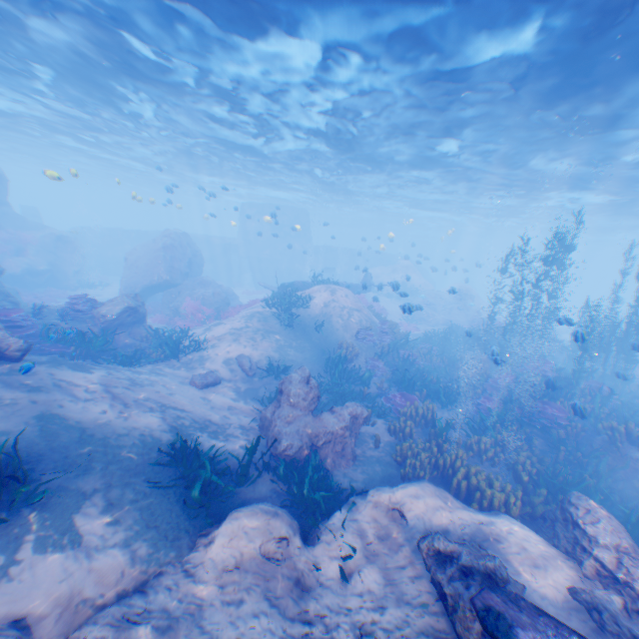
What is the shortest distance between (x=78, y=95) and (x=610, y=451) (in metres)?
29.5

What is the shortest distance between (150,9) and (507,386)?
62.8 feet

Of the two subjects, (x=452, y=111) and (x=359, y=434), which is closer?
(x=359, y=434)

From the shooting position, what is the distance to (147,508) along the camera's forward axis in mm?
5855

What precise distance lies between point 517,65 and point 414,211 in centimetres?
3499

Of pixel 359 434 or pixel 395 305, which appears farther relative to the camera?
pixel 395 305

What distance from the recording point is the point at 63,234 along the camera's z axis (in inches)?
1081

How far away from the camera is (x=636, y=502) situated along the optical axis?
8797 mm

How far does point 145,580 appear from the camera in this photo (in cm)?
491

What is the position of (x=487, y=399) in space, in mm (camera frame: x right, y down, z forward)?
(6759, 3229, 12836)

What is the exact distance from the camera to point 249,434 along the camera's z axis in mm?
9344

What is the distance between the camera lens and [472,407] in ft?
43.2

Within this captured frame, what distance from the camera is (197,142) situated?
963 inches

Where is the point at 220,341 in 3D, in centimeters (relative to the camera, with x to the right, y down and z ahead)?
(-459, 104, 1477)

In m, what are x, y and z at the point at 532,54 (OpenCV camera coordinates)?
(6.84, -8.50, 10.25)

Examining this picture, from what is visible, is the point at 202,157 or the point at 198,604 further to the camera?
the point at 202,157

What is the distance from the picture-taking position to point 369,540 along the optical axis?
6.29 metres

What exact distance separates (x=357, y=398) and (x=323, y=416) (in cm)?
393

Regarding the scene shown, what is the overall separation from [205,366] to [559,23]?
52.4 ft

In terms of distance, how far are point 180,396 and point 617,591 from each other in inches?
421

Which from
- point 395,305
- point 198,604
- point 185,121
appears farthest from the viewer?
point 395,305

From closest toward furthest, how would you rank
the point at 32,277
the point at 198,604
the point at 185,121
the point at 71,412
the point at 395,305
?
1. the point at 198,604
2. the point at 71,412
3. the point at 185,121
4. the point at 32,277
5. the point at 395,305

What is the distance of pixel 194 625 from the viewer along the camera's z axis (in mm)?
4305
